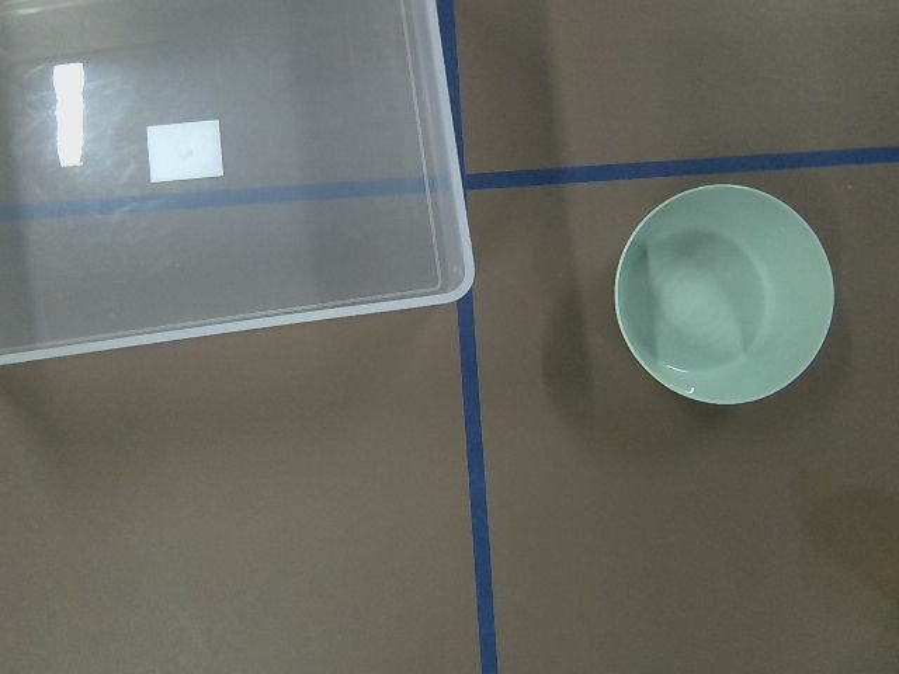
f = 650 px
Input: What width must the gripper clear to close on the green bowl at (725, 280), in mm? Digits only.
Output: 119
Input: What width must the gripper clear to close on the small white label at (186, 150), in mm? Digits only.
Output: 44
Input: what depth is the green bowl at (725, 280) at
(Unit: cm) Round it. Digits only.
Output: 40
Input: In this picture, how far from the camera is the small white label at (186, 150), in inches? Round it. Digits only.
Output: 16
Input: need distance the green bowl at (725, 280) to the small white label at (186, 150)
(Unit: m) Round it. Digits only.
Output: 0.34
